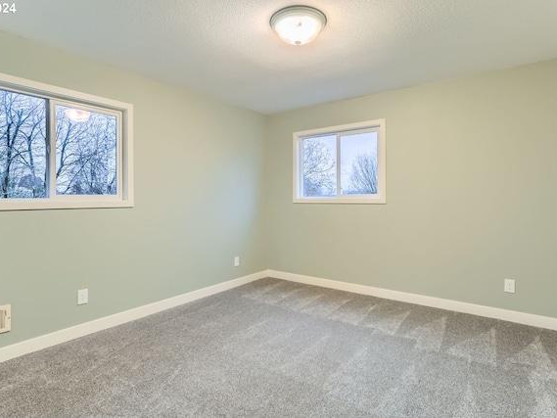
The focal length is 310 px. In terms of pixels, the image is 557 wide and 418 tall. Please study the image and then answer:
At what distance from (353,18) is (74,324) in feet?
10.3

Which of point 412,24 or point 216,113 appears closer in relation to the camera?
point 412,24

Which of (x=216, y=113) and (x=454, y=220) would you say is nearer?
(x=454, y=220)

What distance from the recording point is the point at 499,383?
1873 millimetres

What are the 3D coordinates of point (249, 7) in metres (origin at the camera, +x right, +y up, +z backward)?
(-0.18, 1.25, -1.92)

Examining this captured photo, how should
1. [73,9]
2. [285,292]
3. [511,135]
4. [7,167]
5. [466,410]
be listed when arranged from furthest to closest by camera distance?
[285,292], [511,135], [7,167], [73,9], [466,410]

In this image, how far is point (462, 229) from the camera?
304 centimetres

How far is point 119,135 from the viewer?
2960 mm

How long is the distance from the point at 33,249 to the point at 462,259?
3.76m

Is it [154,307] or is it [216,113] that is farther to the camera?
[216,113]

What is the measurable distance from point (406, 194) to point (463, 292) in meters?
1.13

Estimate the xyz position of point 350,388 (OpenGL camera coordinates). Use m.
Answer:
(0.44, -1.08, -1.85)

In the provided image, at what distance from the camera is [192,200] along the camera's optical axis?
3514 millimetres

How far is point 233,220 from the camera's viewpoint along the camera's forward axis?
403 centimetres

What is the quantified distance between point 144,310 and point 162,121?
6.28 ft

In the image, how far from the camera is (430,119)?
320cm

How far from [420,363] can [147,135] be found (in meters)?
3.06

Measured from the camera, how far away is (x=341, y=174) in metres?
3.94

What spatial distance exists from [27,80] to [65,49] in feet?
1.28

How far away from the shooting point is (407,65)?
2.73 meters

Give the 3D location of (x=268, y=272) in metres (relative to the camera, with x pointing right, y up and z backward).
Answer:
(-0.14, -0.94, -4.54)

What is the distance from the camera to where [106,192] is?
9.53ft

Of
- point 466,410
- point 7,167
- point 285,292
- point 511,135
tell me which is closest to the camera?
point 466,410
